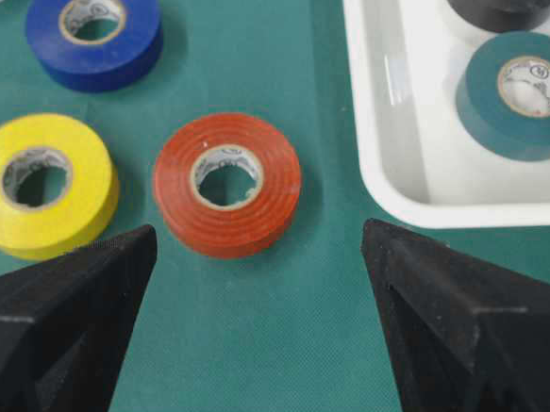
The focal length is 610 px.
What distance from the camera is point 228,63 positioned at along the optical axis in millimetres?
354

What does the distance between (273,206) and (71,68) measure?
0.443 feet

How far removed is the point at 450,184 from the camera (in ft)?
1.061

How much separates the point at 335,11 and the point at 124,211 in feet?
0.568

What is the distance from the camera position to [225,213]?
0.296 meters

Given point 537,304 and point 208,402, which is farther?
point 208,402

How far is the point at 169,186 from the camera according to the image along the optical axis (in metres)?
0.302

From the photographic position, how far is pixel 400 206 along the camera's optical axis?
0.275 metres

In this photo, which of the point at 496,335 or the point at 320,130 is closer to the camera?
the point at 496,335

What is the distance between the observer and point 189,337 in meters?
0.290

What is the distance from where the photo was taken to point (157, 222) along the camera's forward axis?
0.314 metres

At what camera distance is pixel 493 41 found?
336mm

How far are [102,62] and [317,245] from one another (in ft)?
0.498

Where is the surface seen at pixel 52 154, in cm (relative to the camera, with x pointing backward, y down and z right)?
(-31.1, -2.6, -11.3)

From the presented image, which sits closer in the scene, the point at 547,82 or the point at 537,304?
the point at 537,304

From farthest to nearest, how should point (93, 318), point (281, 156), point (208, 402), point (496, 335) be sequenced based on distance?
point (281, 156), point (208, 402), point (93, 318), point (496, 335)

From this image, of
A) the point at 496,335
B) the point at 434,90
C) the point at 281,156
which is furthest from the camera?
the point at 434,90

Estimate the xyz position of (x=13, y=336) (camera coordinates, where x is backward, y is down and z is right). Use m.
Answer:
(-0.085, 0.018, -0.036)

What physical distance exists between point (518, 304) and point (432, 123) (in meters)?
0.259

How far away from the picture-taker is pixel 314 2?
14.65 inches

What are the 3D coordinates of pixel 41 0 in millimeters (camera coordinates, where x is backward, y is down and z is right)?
(-348, -117, -133)

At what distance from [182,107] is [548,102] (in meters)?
0.198

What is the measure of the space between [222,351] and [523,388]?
0.732 ft
